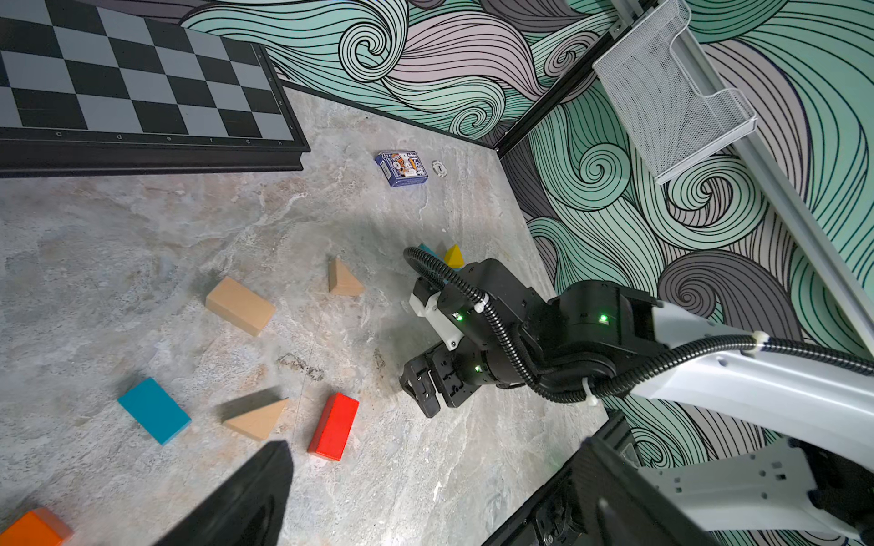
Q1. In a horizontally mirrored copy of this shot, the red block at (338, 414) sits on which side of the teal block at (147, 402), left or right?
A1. left

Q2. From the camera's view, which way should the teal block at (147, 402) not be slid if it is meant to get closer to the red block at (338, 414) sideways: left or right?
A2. left

